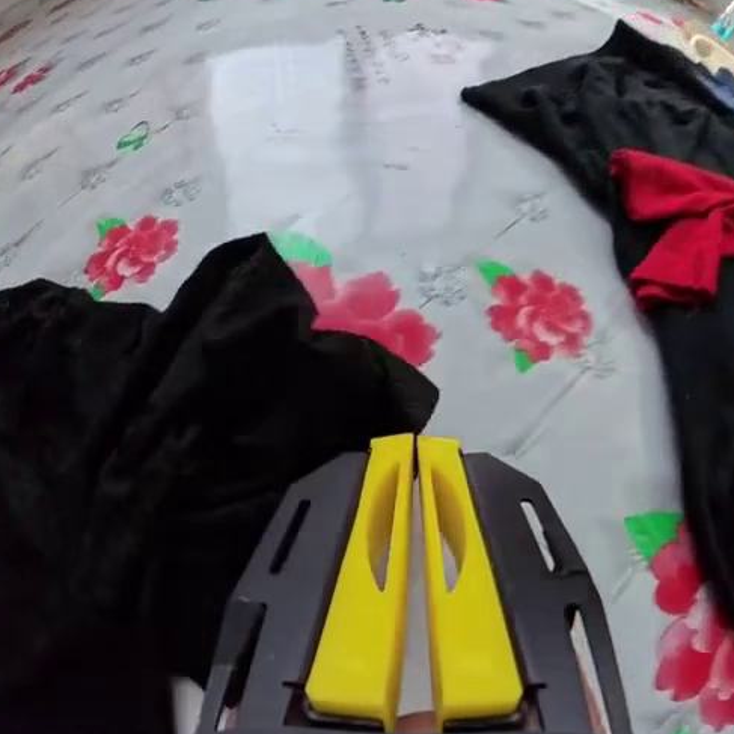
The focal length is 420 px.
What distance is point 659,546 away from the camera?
0.319m

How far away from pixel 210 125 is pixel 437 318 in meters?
0.435

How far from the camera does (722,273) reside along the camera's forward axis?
0.368 m

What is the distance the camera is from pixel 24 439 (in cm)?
34.0

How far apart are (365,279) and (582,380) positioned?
23.8 cm

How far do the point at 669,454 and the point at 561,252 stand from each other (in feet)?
0.826

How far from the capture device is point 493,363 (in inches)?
15.37

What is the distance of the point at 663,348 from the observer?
15.00 inches

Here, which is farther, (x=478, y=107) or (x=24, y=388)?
(x=478, y=107)

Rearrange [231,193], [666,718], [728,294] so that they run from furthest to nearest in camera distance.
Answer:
1. [231,193]
2. [728,294]
3. [666,718]

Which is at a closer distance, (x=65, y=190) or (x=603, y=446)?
(x=603, y=446)

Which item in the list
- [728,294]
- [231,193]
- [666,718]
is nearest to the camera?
[666,718]

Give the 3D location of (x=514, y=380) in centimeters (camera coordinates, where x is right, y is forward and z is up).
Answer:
(13.9, 38.5, -1.0)

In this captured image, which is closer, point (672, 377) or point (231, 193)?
point (672, 377)

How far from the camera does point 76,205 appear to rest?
0.482 meters

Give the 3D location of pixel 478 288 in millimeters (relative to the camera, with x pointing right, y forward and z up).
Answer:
(113, 425, 82)

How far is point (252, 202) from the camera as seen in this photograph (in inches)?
18.42

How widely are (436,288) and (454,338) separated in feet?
0.190

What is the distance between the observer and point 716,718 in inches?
9.35

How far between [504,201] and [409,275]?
0.557 ft

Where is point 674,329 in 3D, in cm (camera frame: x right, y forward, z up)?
(32.0, 37.7, 5.3)

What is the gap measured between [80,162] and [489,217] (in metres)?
0.585

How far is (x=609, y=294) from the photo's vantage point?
43.2cm
